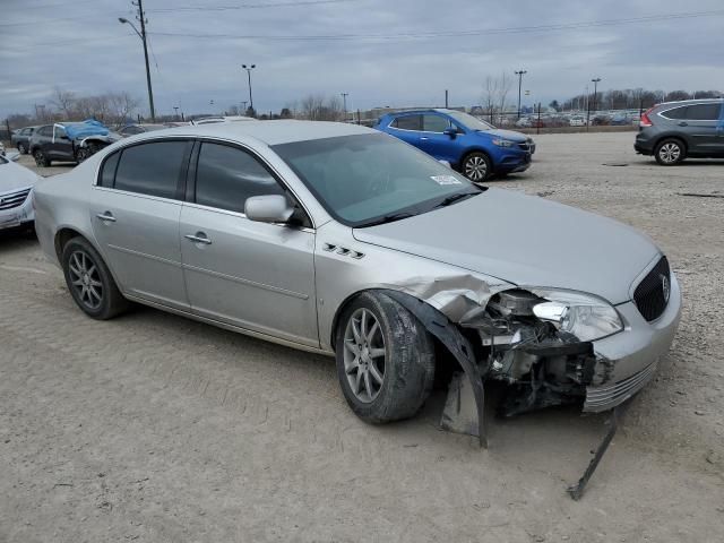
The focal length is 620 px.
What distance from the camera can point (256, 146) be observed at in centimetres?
406

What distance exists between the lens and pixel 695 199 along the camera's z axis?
9570 mm

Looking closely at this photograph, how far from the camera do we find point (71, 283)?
17.5 feet

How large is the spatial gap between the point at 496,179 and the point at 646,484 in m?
11.6

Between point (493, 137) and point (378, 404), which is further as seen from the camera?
point (493, 137)

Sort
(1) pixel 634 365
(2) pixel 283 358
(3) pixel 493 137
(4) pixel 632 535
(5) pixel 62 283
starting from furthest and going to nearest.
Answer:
(3) pixel 493 137, (5) pixel 62 283, (2) pixel 283 358, (1) pixel 634 365, (4) pixel 632 535

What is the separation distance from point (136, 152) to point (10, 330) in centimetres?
180

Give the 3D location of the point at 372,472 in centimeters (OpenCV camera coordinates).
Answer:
(5, 98, 304)

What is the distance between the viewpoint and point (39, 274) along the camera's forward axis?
6.91 metres

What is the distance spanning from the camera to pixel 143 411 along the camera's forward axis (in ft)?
12.1

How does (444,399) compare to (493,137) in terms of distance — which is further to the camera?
(493,137)

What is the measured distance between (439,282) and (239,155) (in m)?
1.76

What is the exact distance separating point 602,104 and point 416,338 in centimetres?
6669

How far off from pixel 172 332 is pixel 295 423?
1857mm

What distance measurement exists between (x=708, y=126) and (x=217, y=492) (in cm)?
1457

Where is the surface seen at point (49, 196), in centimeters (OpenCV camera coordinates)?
(-269, -65, 536)

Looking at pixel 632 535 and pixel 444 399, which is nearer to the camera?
pixel 632 535

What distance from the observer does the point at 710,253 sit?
6.41m

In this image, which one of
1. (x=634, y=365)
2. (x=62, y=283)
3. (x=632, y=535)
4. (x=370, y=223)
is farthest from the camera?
(x=62, y=283)

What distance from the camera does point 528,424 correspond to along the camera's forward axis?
3.40 meters

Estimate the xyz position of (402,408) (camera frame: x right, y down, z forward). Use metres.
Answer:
(0.21, 0.72, 3.27)

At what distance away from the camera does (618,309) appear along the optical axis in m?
2.99

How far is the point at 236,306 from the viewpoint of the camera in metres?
4.04
